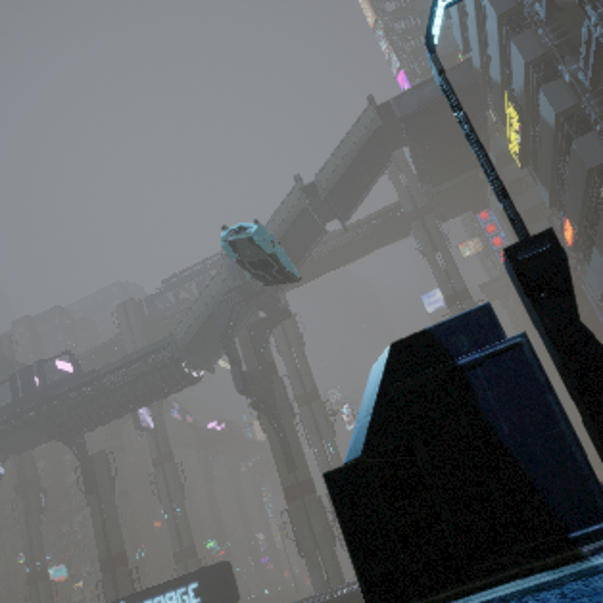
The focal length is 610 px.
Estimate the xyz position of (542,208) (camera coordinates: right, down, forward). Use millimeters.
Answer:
(20393, -7662, 52393)

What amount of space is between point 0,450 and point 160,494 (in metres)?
15.3

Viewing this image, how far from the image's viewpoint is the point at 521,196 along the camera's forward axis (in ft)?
173

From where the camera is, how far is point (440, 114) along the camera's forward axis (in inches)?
1677

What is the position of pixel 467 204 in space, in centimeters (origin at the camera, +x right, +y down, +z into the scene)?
(1641, -931, 6118)

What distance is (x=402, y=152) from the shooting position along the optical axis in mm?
59132

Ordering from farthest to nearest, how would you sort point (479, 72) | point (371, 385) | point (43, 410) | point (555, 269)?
point (43, 410)
point (479, 72)
point (555, 269)
point (371, 385)

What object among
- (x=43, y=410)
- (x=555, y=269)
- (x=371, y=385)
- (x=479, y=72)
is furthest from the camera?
(x=43, y=410)

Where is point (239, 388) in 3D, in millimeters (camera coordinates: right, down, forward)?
(-3878, 5606, 38315)

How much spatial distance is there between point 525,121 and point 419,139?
507 inches

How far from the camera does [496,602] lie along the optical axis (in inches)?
113

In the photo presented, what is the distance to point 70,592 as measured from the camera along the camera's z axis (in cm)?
7752

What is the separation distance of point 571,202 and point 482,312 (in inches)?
1091

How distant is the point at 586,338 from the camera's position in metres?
6.27

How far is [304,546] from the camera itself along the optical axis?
39.7 meters

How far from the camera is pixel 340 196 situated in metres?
43.1

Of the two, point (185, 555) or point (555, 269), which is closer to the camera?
point (555, 269)

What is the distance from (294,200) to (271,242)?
2049 cm

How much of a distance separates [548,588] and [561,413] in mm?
2172

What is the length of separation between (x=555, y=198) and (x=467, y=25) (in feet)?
38.5

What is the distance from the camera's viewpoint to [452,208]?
60.9m

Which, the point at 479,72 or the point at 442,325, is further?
the point at 479,72
